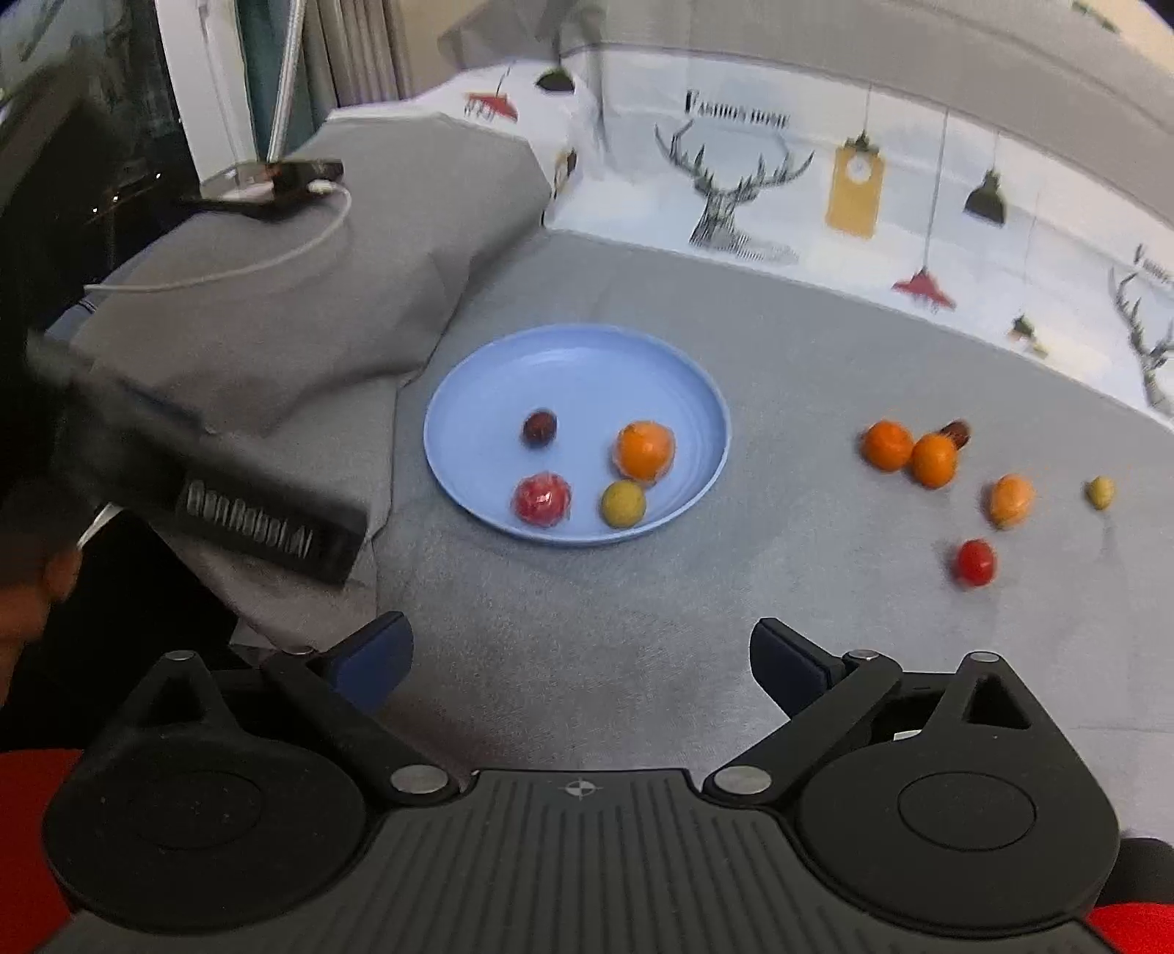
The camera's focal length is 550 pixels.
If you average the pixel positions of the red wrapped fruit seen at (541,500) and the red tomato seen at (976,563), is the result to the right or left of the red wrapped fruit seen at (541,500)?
right
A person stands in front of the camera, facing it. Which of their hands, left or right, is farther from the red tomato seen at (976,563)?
right
